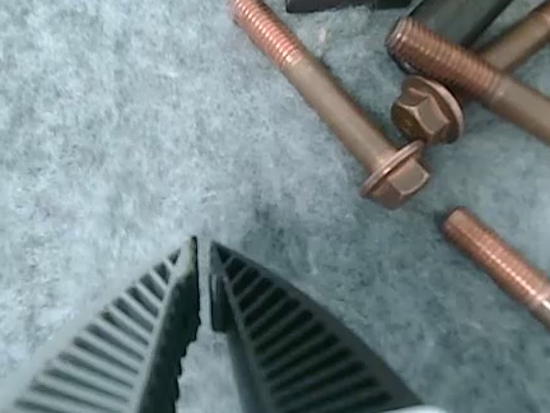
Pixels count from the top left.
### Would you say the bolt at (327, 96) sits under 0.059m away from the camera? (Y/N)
N

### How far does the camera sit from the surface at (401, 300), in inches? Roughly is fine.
6in

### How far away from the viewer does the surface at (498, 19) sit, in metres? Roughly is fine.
0.16m

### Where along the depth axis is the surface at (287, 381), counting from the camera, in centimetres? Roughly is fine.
9cm

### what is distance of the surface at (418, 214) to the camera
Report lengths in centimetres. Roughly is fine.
15cm

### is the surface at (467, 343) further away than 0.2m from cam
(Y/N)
N

